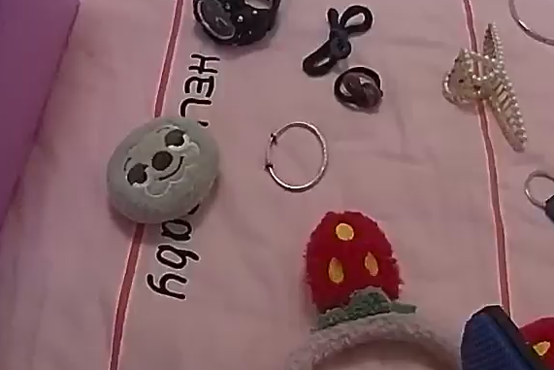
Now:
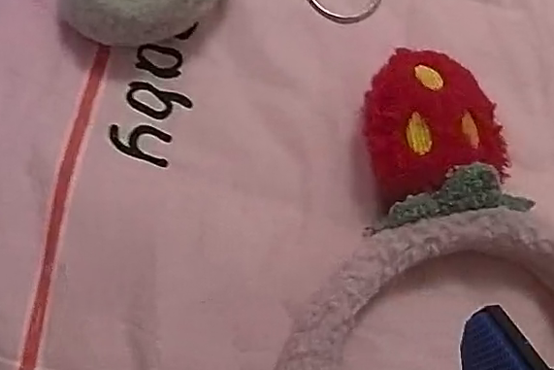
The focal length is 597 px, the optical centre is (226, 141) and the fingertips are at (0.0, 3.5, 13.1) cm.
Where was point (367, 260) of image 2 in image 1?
[304, 350]
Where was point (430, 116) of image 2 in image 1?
[342, 258]
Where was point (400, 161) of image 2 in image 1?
[323, 289]
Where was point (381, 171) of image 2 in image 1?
[314, 295]
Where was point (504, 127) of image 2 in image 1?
[400, 258]
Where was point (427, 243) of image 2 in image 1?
[341, 338]
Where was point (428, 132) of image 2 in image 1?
[341, 269]
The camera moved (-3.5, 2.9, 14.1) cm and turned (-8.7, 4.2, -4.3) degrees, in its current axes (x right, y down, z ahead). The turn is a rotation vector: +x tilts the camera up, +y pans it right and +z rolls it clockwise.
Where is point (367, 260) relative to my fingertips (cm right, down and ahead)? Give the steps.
In image 1: (304, 350)
Lens distortion: small
Without the rotation = (304, 350) rotated by (8.7, -4.2, 4.3) degrees = (246, 255)
Parallax in x = 246 - 367 = -121 px
Pixels from centre = 246 - 226 = 20 px
Depth = (focal length * move right - pixels from centre * move ahead) / parallax = (597 * (-3.5) - 20 * 14.1) / (-121) = (-2089.5 - 282) / (-121) = -2371.5 / (-121) = 19.6 cm
Right of the camera ~ 4.8 cm
Down from the camera ~ 4.0 cm
Offset = (right, down, depth) - fingertips = (4.8, 4.0, 19.6) - (0.0, 3.5, 13.1) = (4.8, 0.5, 6.5) cm
Between the fingers? no
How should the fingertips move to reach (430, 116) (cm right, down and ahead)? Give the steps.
In image 1: (342, 258)
Lens distortion: small
Without the rotation = (342, 258) rotated by (8.7, -4.2, 4.3) degrees = (290, 172)
Parallax in x = 290 - 430 = -140 px
Pixels from centre = 290 - 226 = 64 px
Depth = (focal length * move right - pixels from centre * move ahead) / parallax = (597 * (-3.5) - 64 * 14.1) / (-140) = (-2089.5 - 902.4) / (-140) = -2991.9 / (-140) = 21.4 cm
Right of the camera ~ 7.6 cm
Down from the camera ~ -1.0 cm
Offset = (right, down, depth) - fingertips = (7.6, -1.0, 21.4) - (0.0, 3.5, 13.1) = (7.6, -4.5, 8.3) cm
Between the fingers? no
